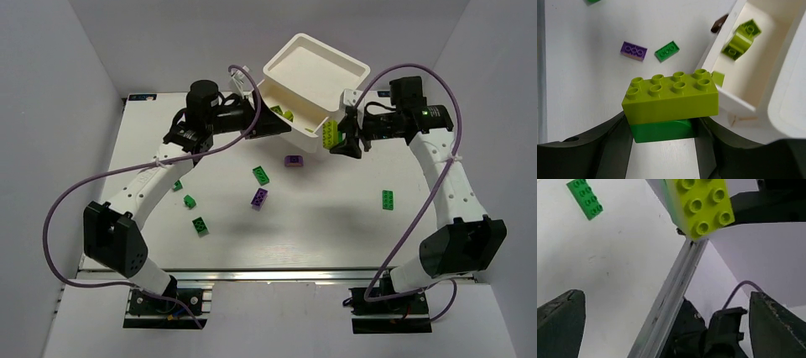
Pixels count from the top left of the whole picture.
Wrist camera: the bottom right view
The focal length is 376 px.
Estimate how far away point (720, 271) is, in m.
0.865
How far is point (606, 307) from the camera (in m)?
0.561
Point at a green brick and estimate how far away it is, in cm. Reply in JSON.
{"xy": [586, 197], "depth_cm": 57.4}
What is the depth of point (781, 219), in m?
0.257
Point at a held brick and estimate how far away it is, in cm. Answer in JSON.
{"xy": [695, 180], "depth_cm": 22.3}
